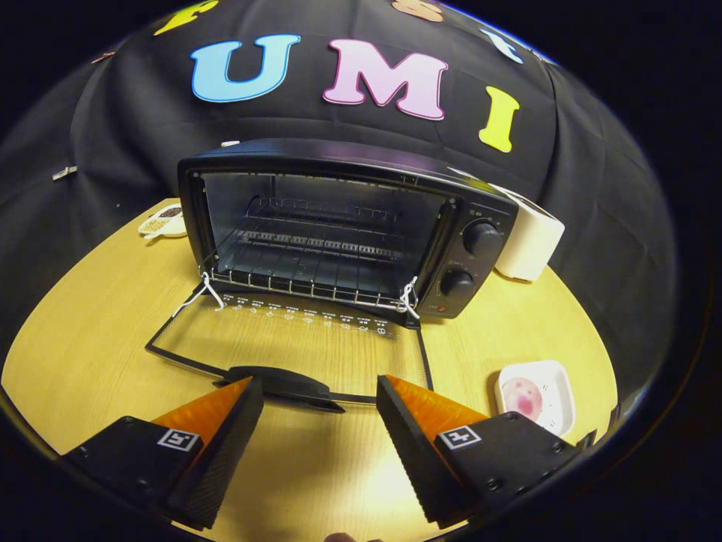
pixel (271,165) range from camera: 6.9 inches
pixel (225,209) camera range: 9.6 inches
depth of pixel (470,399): 8.5 inches
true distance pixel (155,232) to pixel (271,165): 14.8 inches
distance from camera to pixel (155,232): 14.1 inches
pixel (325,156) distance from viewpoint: 7.3 inches
